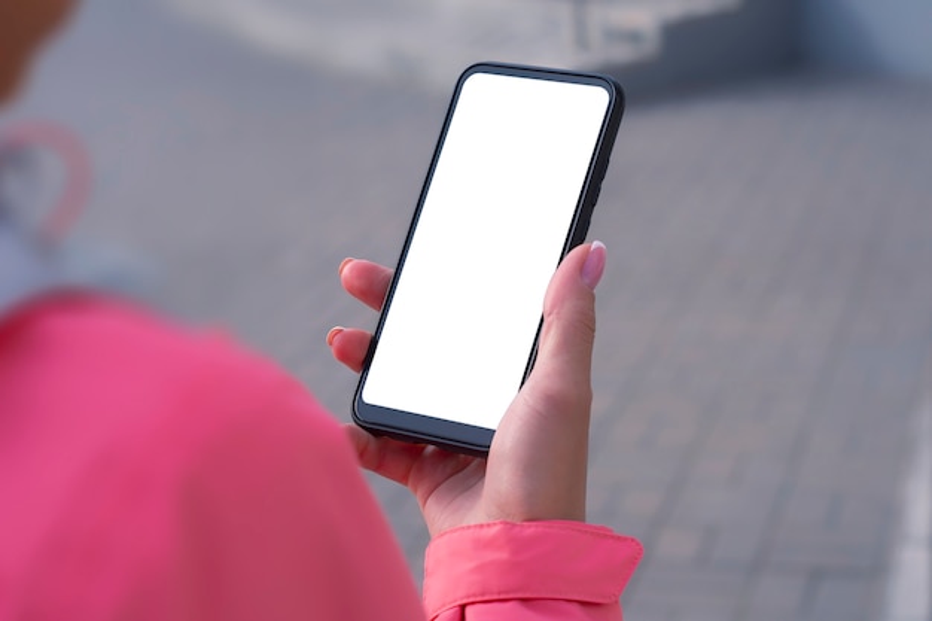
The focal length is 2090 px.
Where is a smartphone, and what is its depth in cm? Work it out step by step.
Position in the image: (487, 250)
Edge pixels: (410, 438), (559, 72)
Size in pixels = √((559 - 410)² + (438 - 72)²) = 395 px
True size ≈ 17.6 cm
Distance from the camera = focal length × true size / size in pixels = 2090 × 17.6 / 395 = 93.1 cm
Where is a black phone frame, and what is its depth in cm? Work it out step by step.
Position in the image: (573, 239)
Edge pixels: (401, 438), (579, 72)
Size in pixels = √((579 - 401)² + (438 - 72)²) = 407 px
True size ≈ 17.8 cm
Distance from the camera = focal length × true size / size in pixels = 2090 × 17.8 / 407 = 91.4 cm
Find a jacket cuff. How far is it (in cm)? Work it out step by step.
Position in the image: (527, 563)
Edge pixels: (425, 569), (640, 557)
Size in pixels = √((640 - 425)² + (569 - 557)²) = 215 px
True size ≈ 8.1 cm
Distance from the camera = focal length × true size / size in pixels = 2090 × 8.1 / 215 = 78.7 cm
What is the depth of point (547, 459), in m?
0.81
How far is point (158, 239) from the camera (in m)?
0.49
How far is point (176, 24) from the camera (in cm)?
50.8
